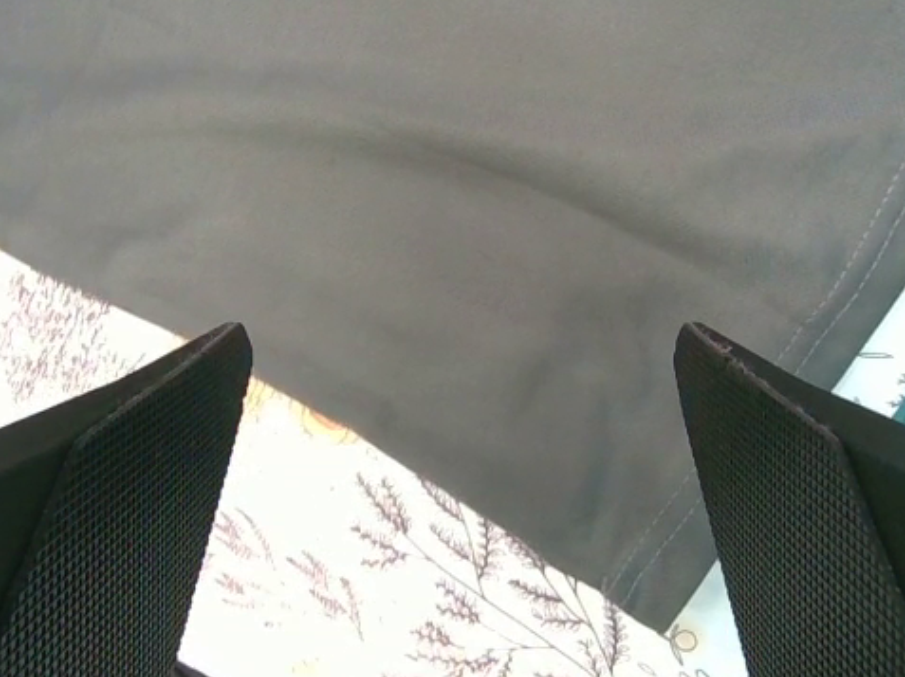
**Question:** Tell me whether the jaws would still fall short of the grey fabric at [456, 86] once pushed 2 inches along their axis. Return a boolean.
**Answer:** true

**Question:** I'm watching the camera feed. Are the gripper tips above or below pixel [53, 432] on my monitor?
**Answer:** above

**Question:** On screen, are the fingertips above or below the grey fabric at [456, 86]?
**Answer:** below

